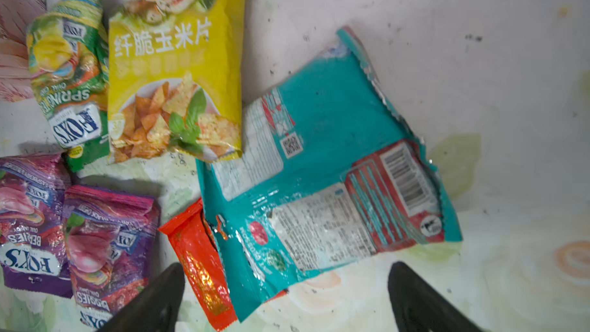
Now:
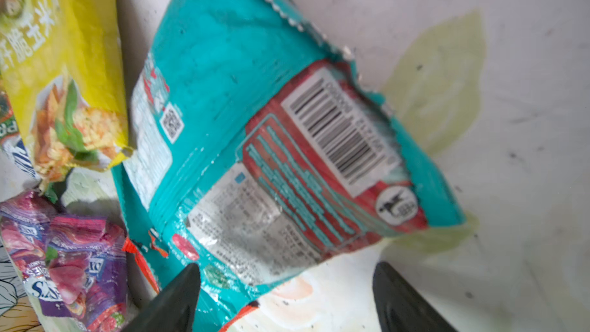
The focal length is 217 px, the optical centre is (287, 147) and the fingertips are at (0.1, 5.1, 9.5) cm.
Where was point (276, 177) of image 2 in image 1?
[364, 196]
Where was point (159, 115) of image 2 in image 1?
[280, 136]
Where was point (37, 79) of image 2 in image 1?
[148, 72]
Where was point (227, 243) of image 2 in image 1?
[296, 235]
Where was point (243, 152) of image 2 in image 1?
[346, 177]
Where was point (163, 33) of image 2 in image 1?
[294, 85]
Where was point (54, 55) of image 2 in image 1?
[178, 62]
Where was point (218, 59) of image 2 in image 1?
[343, 119]
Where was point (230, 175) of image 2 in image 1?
[332, 188]
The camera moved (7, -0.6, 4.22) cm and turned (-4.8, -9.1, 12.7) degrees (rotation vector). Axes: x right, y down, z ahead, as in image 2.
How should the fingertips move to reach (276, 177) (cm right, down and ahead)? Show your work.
In image 1: (364, 196)
Lens distortion: small
With the camera's turn undone = (364, 196) rotated by (4.8, 9.1, -12.7) degrees = (412, 157)
Shift in x = 412 - 276 = 136 px
Pixels from centre = 412 - 287 = 125 px
Depth = (focal length · move right - pixels from centre · move ahead) / shift = (217 · 7 - 125 · 4.22) / 136 = (1519 - 527.5) / 136 = 991.5 / 136 = 7.3 cm
Right of the camera = (x - centre x) · depth / focal length = (276 - 287) · 7.3 / 217 = -0.4 cm
Down from the camera = (y - centre y) · depth / focal length = (177 - 147) · 7.3 / 217 = 1.0 cm
Offset = (right, down, depth) - fingertips = (-0.4, 1.0, 7.3) - (0.1, 5.1, 9.5) = (-0.5, -4.1, -2.2) cm
Between the fingers? no
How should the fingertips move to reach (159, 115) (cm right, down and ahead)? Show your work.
In image 1: (280, 136)
Lens distortion: small
With the camera's turn undone = (280, 136) rotated by (4.8, 9.1, -12.7) degrees = (310, 116)
Shift in x = 310 - 159 = 151 px
Pixels from centre = 310 - 287 = 23 px
Depth = (focal length · move right - pixels from centre · move ahead) / shift = (217 · 7 - 23 · 4.22) / 151 = (1519 - 97.06) / 151 = 1421.94 / 151 = 9.4 cm
Right of the camera = (x - centre x) · depth / focal length = (159 - 287) · 9.4 / 217 = -5.5 cm
Down from the camera = (y - centre y) · depth / focal length = (115 - 147) · 9.4 / 217 = -1.4 cm
Offset = (right, down, depth) - fingertips = (-5.5, -1.4, 9.4) - (0.1, 5.1, 9.5) = (-5.6, -6.5, -0.1) cm
Between the fingers? no
